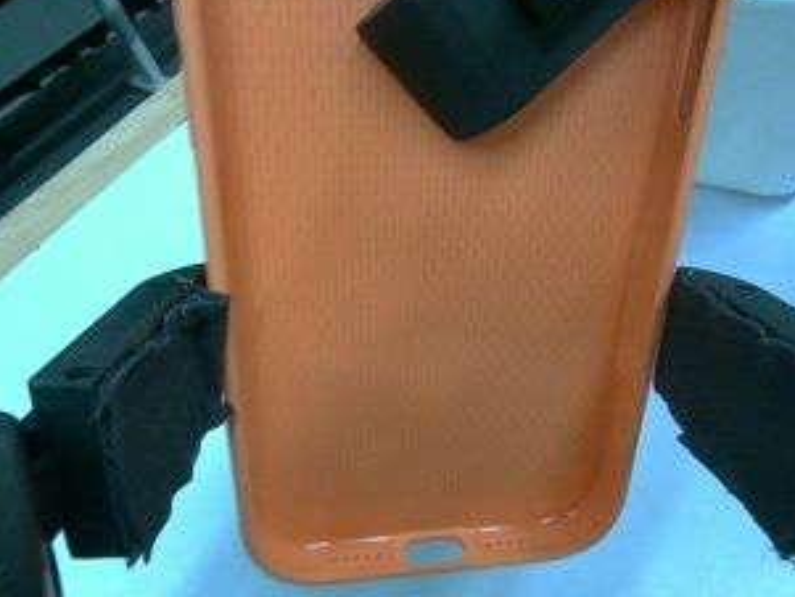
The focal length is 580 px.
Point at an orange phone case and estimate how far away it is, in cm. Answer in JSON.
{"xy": [439, 268], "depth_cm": 9.2}
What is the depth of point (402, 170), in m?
0.09
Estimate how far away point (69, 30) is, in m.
1.55
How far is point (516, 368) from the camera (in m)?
0.10
